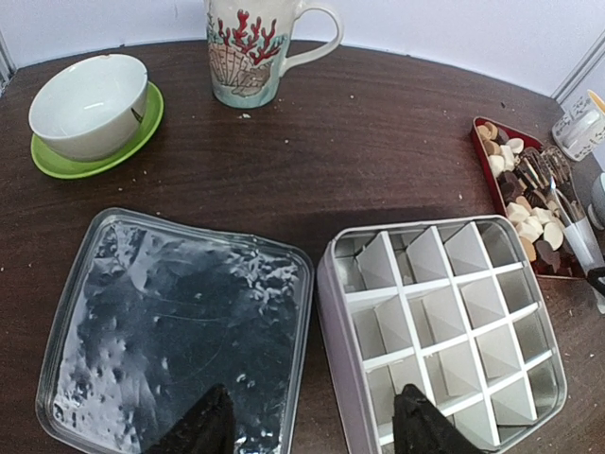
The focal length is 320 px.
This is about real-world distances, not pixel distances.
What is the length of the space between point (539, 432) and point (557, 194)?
28.4 centimetres

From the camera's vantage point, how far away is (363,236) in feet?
0.745

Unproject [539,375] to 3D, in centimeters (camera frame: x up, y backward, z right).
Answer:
(-12.3, -21.3, 20.2)

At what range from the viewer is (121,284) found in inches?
8.46

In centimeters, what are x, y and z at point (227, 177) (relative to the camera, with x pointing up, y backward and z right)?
(5.4, -28.0, -7.6)

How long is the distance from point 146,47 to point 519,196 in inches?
21.21

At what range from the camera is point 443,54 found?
1.637ft

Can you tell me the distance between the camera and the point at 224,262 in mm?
241

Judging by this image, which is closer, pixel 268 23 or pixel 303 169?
pixel 268 23

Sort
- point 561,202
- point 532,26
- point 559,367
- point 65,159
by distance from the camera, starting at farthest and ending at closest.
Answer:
point 532,26
point 561,202
point 65,159
point 559,367

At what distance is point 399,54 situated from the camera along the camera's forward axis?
1.631ft

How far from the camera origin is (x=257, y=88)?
0.993 ft

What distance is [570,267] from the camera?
322 millimetres

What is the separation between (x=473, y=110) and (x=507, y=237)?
276 mm

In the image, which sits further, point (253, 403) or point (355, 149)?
point (355, 149)

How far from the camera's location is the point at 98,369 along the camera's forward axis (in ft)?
0.598

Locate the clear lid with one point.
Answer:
(171,323)

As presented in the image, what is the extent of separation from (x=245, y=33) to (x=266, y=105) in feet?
0.339

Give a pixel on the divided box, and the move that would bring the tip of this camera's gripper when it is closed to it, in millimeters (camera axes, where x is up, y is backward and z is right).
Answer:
[325,313], offset (-2, -129, 10)
